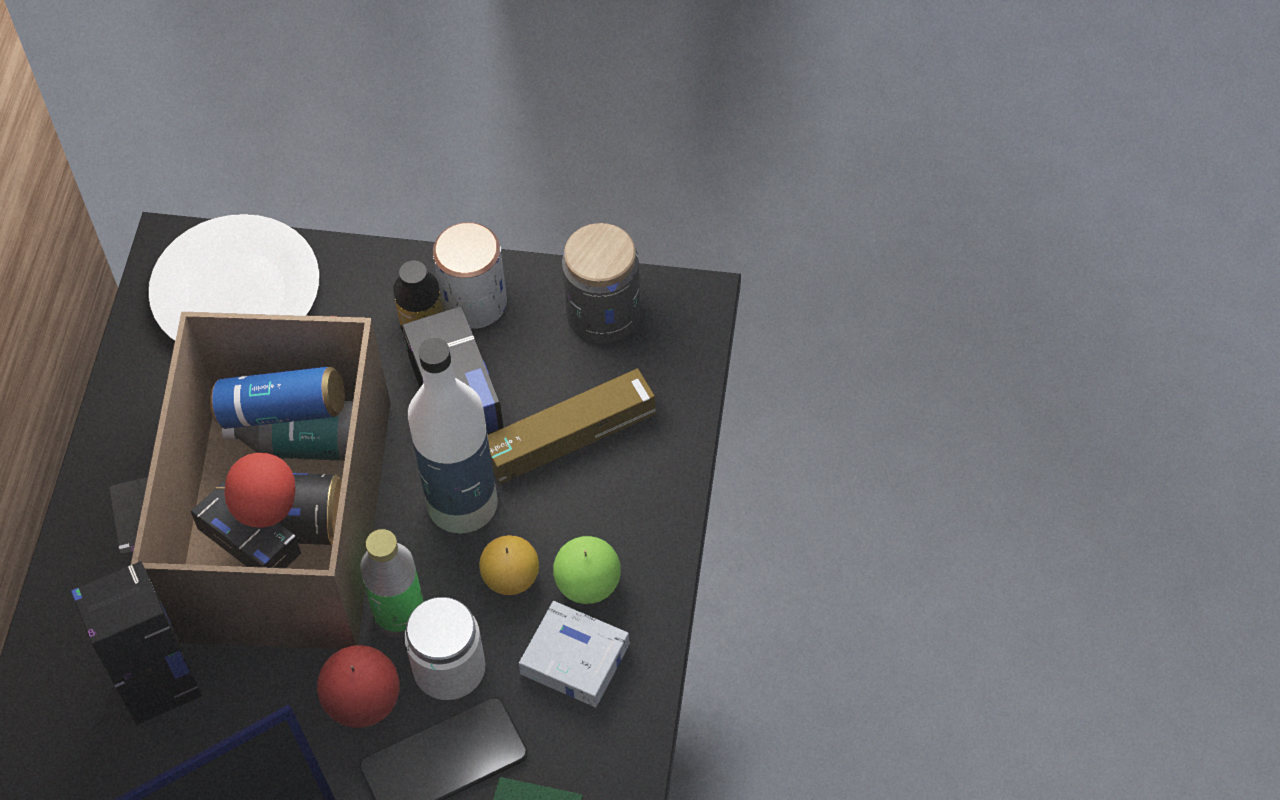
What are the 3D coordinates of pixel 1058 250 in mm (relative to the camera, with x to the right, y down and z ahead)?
(641, -229, 3344)

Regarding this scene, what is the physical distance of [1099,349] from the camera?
10.659ft

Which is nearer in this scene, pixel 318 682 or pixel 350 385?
pixel 318 682

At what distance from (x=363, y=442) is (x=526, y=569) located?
21.3cm

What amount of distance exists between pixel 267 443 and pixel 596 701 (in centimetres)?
45.5

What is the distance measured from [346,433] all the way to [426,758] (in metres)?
0.365

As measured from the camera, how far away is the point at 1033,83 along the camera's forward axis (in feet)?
11.534

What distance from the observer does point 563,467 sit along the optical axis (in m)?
2.369

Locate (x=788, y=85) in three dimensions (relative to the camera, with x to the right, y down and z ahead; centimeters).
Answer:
(24.0, -50.7, 352.4)

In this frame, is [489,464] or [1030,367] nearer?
[489,464]

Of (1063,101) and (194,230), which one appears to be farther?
(1063,101)

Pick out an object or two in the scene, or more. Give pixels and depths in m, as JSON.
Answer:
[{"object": "bottle", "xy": [451, 445], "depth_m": 2.172}]

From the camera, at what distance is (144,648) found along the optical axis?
2.107 meters

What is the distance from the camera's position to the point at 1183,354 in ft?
10.634

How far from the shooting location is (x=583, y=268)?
235.1 cm

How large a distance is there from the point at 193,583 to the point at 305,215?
53.08 inches

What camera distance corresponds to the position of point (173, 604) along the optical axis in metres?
2.190

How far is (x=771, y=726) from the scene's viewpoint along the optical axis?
9.666ft
